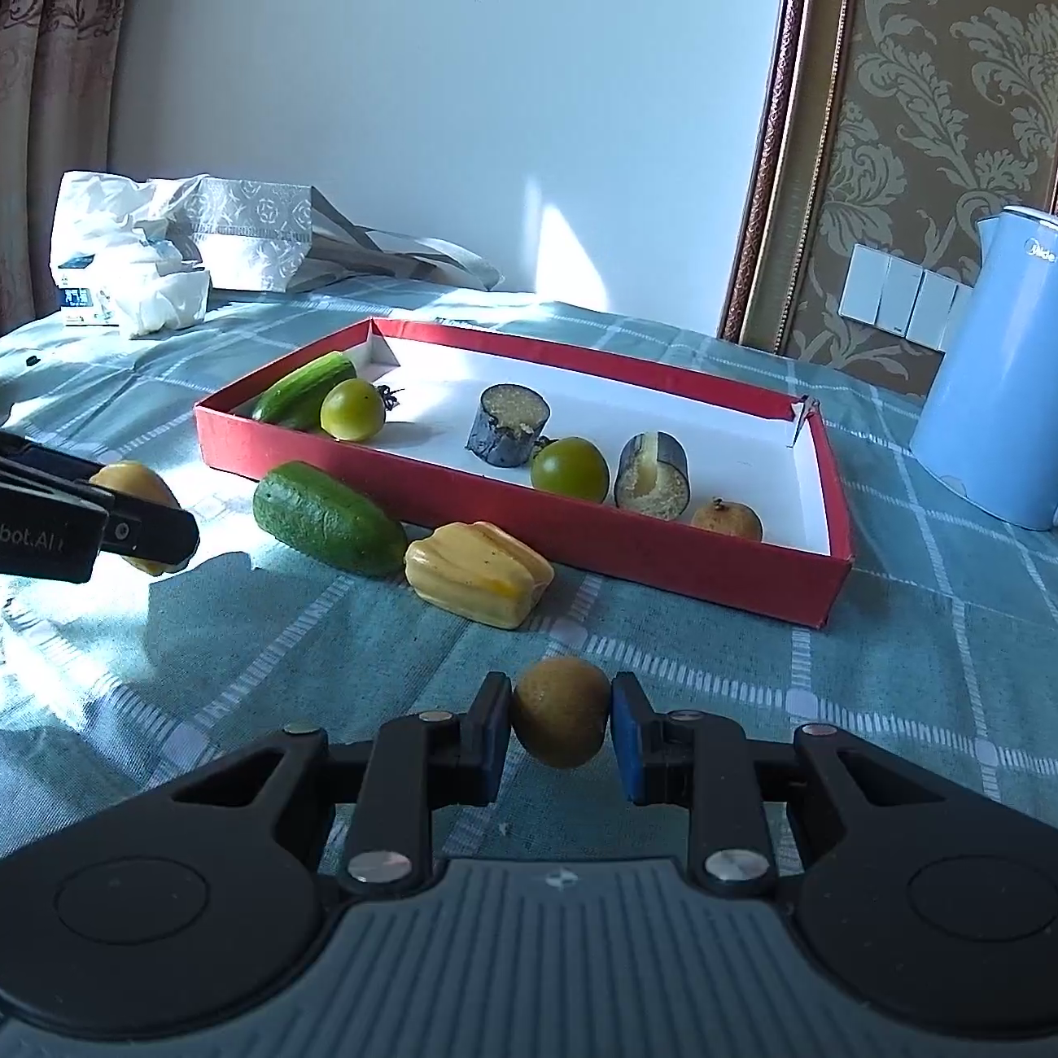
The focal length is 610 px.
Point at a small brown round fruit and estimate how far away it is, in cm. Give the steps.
Location: (562, 696)
Edge pixels: (550, 766), (569, 657)
Apparent span = sqrt((569 - 550)^2 + (766 - 657)^2) = 111 px
Real span ≈ 2.5 cm
Depth = focal length * real span / apparent span = 610 * 2.5 / 111 = 13.7 cm
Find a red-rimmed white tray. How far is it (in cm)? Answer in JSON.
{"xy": [734, 431], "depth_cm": 38.1}
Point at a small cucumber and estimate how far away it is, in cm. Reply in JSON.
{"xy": [295, 398], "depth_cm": 29.9}
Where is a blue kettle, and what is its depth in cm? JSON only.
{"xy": [1010, 427], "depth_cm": 35.0}
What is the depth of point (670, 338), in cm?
58.6
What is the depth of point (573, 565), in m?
0.251
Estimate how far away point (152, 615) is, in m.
0.194
